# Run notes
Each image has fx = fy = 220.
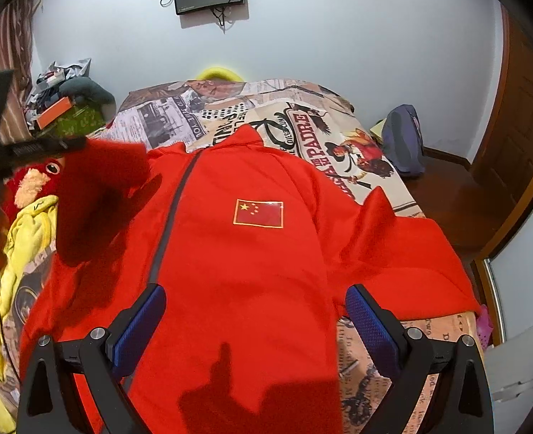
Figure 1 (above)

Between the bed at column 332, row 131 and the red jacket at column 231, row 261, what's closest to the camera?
Measured from the camera, the closer of the bed at column 332, row 131 and the red jacket at column 231, row 261 is the red jacket.
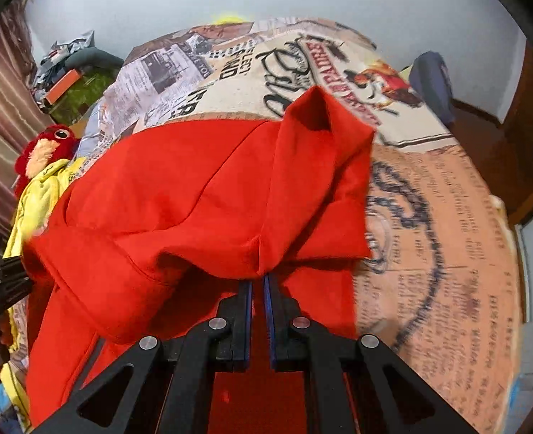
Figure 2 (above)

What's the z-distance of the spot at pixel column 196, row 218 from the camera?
The depth of the spot at pixel column 196, row 218 is 0.138 m.
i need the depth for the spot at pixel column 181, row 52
The z-distance from the camera to the spot at pixel column 181, row 52 is 0.429 m.
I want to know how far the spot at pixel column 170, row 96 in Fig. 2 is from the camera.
The distance between the lens and the spot at pixel column 170, row 96 in Fig. 2 is 0.426 m.
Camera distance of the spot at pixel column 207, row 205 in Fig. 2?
The distance between the lens and the spot at pixel column 207, row 205 in Fig. 2 is 0.142 m.
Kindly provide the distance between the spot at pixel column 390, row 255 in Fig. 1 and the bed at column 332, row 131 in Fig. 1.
The distance of the spot at pixel column 390, row 255 in Fig. 1 from the bed at column 332, row 131 in Fig. 1 is about 0.326 m.
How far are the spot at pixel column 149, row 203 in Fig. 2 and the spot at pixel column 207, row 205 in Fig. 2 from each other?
The distance from the spot at pixel column 149, row 203 in Fig. 2 to the spot at pixel column 207, row 205 in Fig. 2 is 0.049 m.
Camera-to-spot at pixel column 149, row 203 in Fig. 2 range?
The photo places the spot at pixel column 149, row 203 in Fig. 2 at a depth of 0.149 m.
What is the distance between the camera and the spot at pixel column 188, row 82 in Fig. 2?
The camera's distance to the spot at pixel column 188, row 82 in Fig. 2 comes out to 0.424 m.
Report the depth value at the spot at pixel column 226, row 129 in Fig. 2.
Relative to the camera, the spot at pixel column 226, row 129 in Fig. 2 sits at a depth of 0.177 m.
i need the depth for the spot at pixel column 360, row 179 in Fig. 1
Looking through the camera, the spot at pixel column 360, row 179 in Fig. 1 is about 0.389 m away.
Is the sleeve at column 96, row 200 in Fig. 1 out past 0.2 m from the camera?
yep
